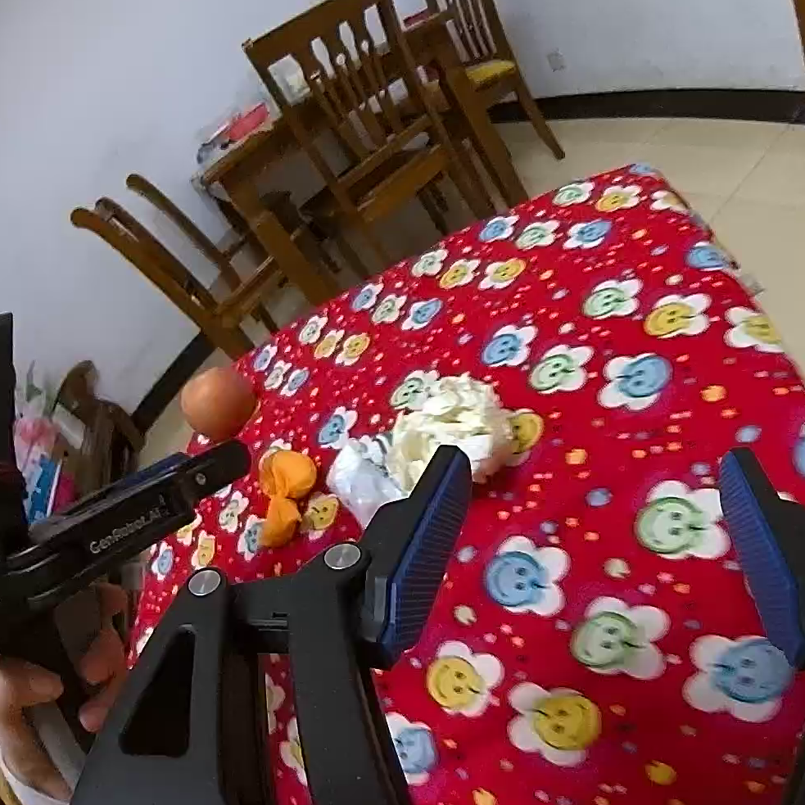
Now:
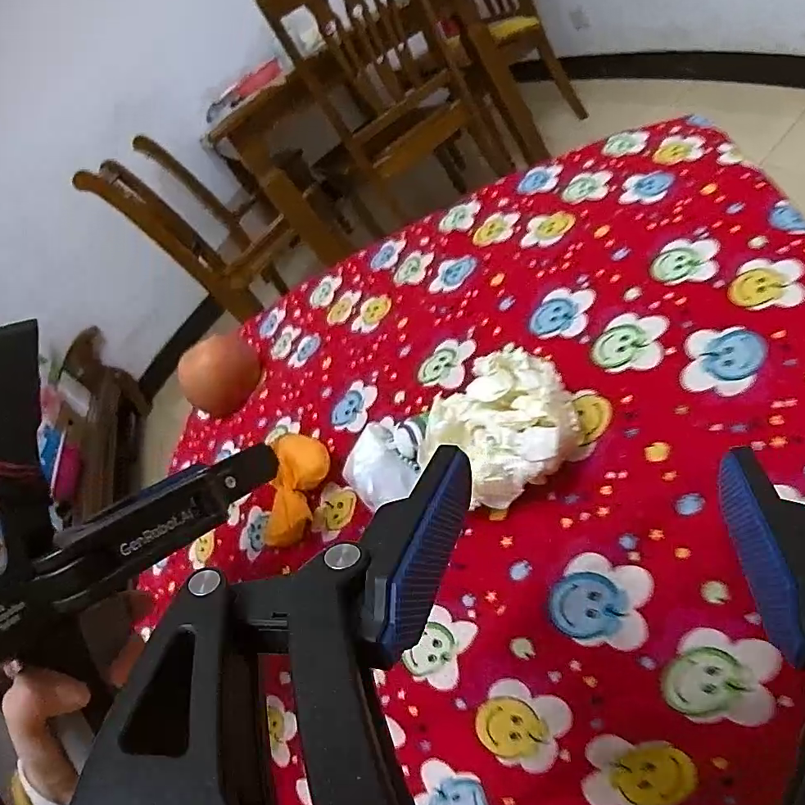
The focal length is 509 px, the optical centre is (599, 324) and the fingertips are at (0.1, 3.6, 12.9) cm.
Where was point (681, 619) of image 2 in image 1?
[590, 590]
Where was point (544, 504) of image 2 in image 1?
[486, 501]
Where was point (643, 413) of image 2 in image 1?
[567, 426]
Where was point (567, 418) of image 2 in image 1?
[500, 428]
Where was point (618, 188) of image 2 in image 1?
[563, 235]
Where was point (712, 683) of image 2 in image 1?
[611, 640]
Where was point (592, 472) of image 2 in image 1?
[525, 474]
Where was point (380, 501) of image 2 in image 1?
[364, 503]
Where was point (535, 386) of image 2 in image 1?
[475, 403]
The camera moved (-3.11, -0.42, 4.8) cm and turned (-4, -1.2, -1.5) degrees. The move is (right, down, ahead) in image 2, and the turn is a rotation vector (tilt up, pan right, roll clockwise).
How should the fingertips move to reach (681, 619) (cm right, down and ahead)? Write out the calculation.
Match in image 1: (590, 590)
Lens distortion: too large to triangulate
Estimated depth: about 15.3 cm
Right of the camera: about 2.9 cm
Down from the camera: about 10.2 cm
Offset = (right, down, depth) - fingertips = (2.9, 10.2, 15.3) - (0.1, 3.6, 12.9) = (2.8, 6.6, 2.4) cm
If I closed now, would that point be between the fingertips? no
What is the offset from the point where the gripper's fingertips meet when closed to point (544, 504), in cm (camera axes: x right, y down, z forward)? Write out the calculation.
Match in image 1: (486, 501)
Lens distortion: too large to triangulate
Estimated depth: about 20.2 cm
Right of the camera: about -2.3 cm
Down from the camera: about 7.5 cm
Offset = (right, down, depth) - fingertips = (-2.3, 7.5, 20.2) - (0.1, 3.6, 12.9) = (-2.4, 3.9, 7.3) cm
If I closed now, would that point be between the fingertips? no
